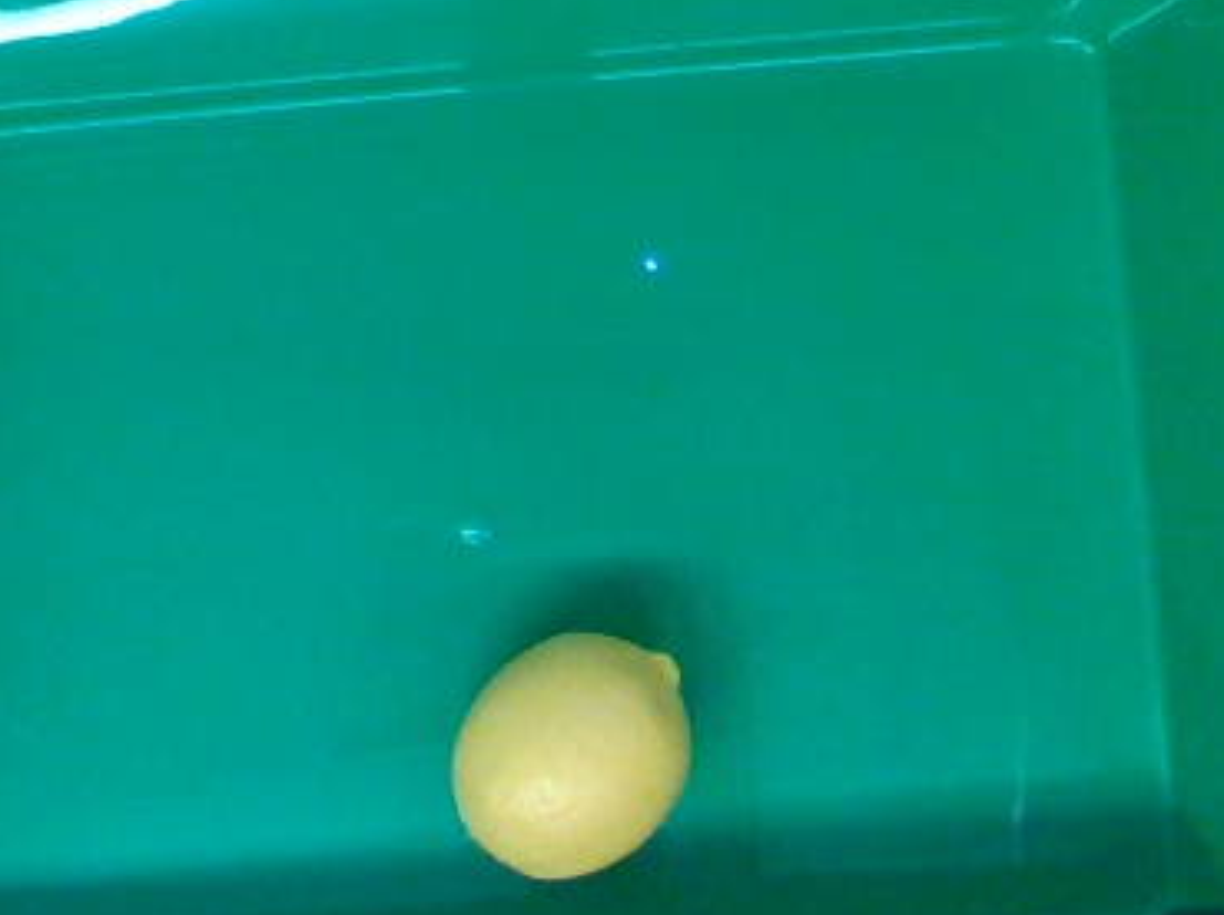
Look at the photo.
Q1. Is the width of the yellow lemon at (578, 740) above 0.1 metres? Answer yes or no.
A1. No

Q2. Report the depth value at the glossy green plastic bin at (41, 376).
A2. 53.4 centimetres

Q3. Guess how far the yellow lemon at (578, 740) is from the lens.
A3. 47.7 centimetres

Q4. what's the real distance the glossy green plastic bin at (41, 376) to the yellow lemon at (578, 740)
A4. 17.1 centimetres

